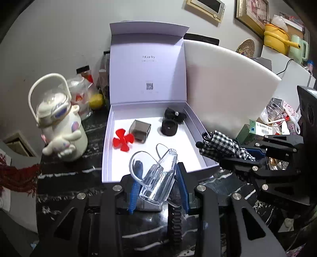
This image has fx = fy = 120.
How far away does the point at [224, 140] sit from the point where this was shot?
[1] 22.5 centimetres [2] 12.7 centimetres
2
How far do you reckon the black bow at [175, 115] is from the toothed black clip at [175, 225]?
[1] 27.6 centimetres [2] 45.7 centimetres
1
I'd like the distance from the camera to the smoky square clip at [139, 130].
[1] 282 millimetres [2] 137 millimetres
1
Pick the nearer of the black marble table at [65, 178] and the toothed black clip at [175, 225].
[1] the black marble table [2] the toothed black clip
2
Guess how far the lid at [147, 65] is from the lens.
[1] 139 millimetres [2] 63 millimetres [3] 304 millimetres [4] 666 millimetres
3
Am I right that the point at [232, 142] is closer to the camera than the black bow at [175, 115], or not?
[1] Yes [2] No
1
